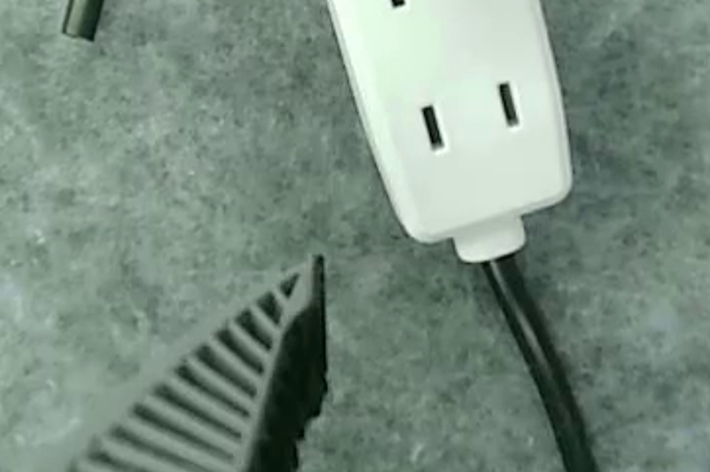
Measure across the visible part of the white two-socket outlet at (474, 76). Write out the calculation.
Physical span ≈ 3.0 cm
Opposite edges: (357, 109), (552, 55)
Apparent span = √((552 - 357)² + (109 - 55)²) = 202 px
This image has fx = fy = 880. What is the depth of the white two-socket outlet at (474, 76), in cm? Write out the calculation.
Distance = focal length × physical span / apparent span = 880 × 3.0 / 202 = 13.1 cm
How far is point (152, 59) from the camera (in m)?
0.146
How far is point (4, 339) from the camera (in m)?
0.144
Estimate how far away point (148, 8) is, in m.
0.145
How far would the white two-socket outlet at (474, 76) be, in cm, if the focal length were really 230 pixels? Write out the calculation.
Distance = focal length × physical span / apparent span = 230 × 3.0 / 202 = 3.4 cm
